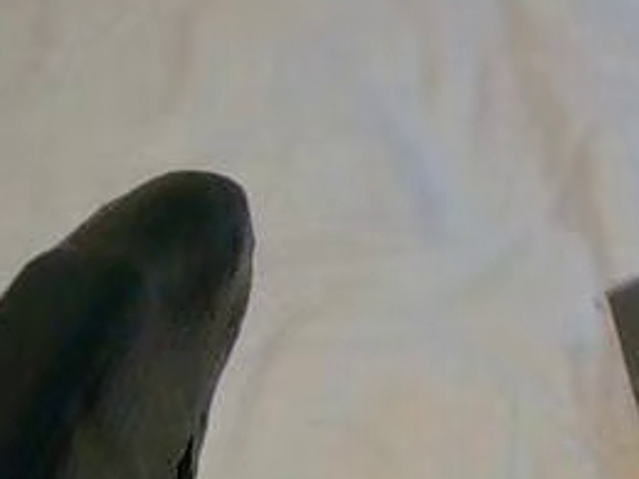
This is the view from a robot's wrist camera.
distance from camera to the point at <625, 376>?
The camera is 183 millimeters from the point at <625, 376>.
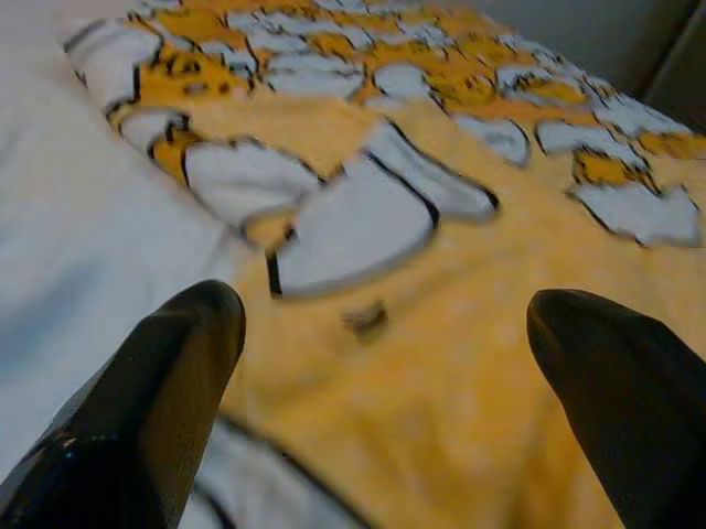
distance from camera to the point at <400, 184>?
The camera is 290 millimeters from the point at <400, 184>.
